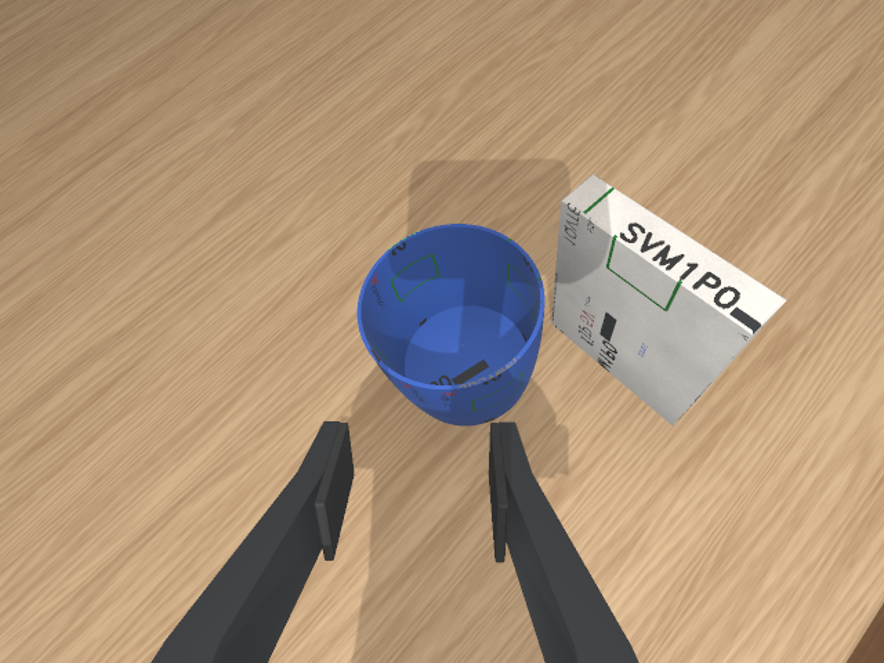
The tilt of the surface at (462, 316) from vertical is 90 deg.
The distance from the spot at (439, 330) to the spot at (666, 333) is 5 in.
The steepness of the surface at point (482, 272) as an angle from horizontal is 86 deg.
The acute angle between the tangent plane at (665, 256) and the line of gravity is 90 deg.
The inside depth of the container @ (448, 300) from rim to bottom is 3 in.
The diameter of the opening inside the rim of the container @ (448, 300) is 3 in.
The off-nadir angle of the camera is 28 deg.
